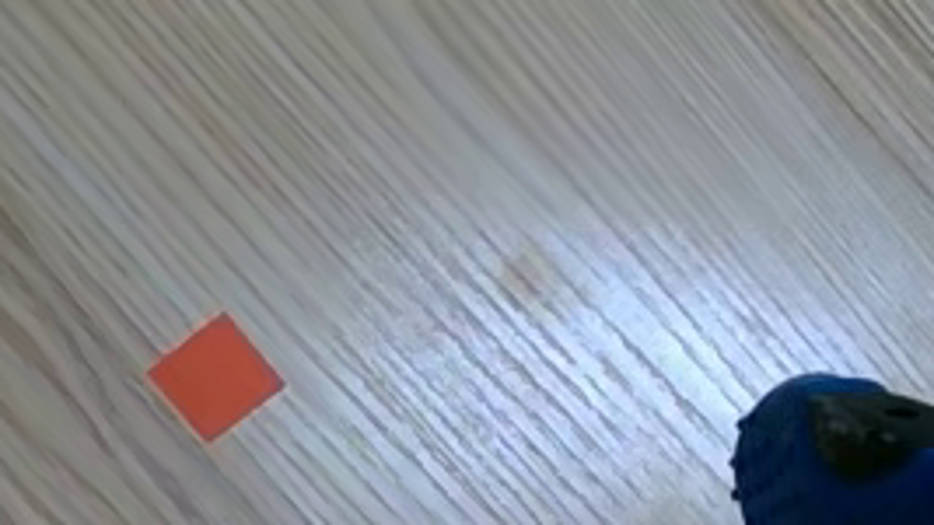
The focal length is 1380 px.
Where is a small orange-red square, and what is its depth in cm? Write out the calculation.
Pixel: (215, 376)
Edges: (175, 409), (254, 346)
Apparent size = √((254 - 175)² + (409 - 346)²) = 101 px
Actual size ≈ 2.0 cm
Distance from the camera = focal length · actual size / apparent size = 1380 · 2.0 / 101 = 27.3 cm
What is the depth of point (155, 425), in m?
0.268
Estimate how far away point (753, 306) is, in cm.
30.7
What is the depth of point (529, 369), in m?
0.290
